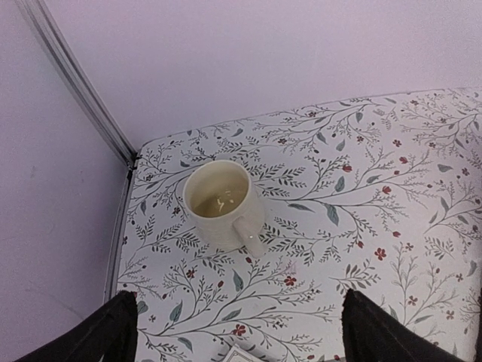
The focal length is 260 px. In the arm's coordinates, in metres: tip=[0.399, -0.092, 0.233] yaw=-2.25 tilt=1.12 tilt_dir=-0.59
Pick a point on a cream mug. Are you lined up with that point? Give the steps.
Cream mug: at (223, 201)
Going straight down, the gripper lands at: (276, 335)
Gap right in the image ≈ -0.066 m
Gap up in the image ≈ 0.193 m
Image right, in the arm's axes = (cos(yaw), sin(yaw)) = (cos(-2.25), sin(-2.25)) = (-0.628, -0.778)
Image up, in the arm's axes = (-sin(yaw), cos(yaw)) = (0.778, -0.628)
Move = gap right * image right + gap up * image up = -0.066 * (-0.628, -0.778) + 0.193 * (0.778, -0.628) = (0.192, -0.070) m
Target = tip + move = (0.399, -0.092) + (0.192, -0.070) = (0.591, -0.162) m
Distance to move = sqrt(0.192^2 + (-0.070)^2) = 0.204 m
Lined up (within 0.02 m)? 0.204 >= 0.02, so no
